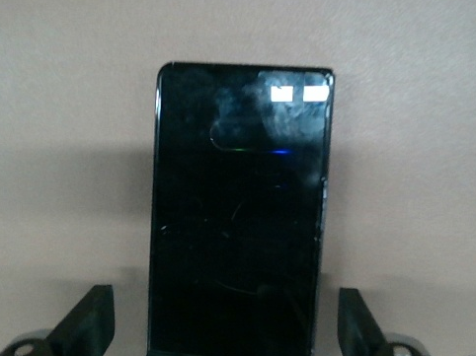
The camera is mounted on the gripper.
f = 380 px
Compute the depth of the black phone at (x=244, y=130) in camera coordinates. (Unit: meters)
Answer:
0.14 meters
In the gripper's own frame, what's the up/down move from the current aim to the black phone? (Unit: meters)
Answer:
up 0.07 meters
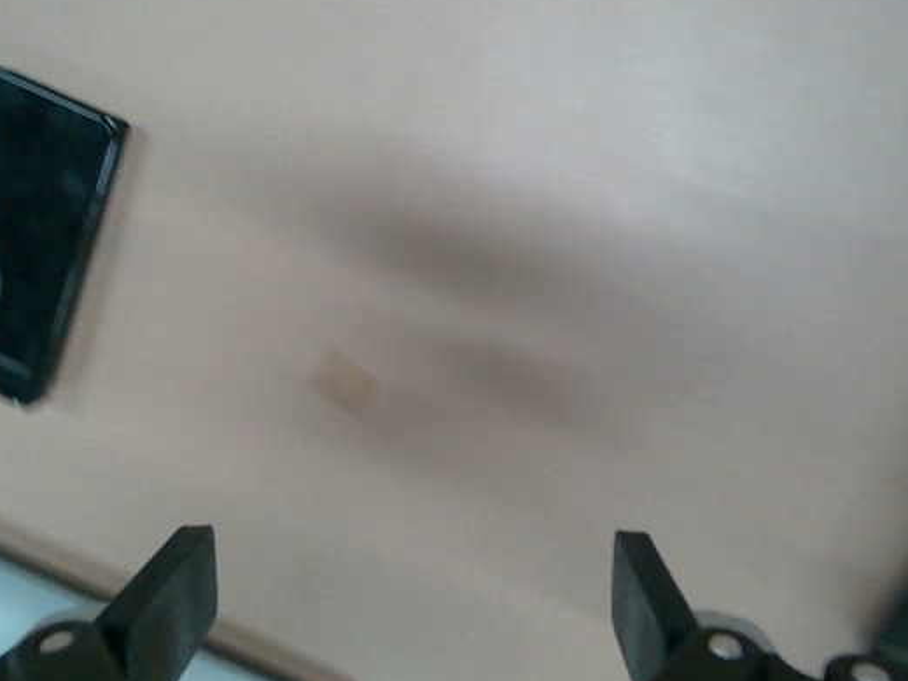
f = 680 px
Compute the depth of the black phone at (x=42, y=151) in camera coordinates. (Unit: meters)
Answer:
0.33 meters
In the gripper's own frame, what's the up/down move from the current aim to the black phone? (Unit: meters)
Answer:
up 0.11 meters
